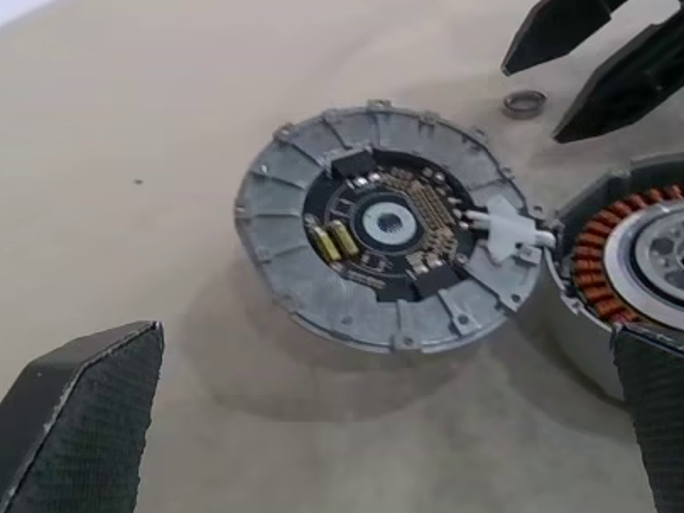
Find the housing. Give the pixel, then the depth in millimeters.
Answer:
(385, 230), 168 millimeters

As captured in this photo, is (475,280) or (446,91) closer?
(475,280)

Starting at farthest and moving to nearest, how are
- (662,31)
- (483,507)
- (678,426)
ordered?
(662,31) > (483,507) > (678,426)

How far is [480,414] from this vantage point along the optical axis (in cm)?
17.7

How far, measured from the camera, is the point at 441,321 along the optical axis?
0.500 ft

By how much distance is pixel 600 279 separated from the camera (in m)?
0.175

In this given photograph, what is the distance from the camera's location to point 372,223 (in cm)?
16.8

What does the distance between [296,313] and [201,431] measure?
0.059 meters

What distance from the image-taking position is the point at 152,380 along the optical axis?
97 mm

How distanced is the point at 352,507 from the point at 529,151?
15.6cm

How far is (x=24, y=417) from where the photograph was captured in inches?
2.57

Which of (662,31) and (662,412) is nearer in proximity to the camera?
(662,412)

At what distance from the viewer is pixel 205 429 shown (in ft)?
0.610

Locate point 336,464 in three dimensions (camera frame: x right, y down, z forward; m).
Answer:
(-0.001, 0.055, 0.171)

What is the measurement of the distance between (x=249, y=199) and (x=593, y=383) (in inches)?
4.13

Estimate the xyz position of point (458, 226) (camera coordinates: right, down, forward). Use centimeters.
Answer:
(2.9, -0.7, 16.9)

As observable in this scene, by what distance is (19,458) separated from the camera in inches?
2.37

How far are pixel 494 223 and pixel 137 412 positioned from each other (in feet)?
0.348
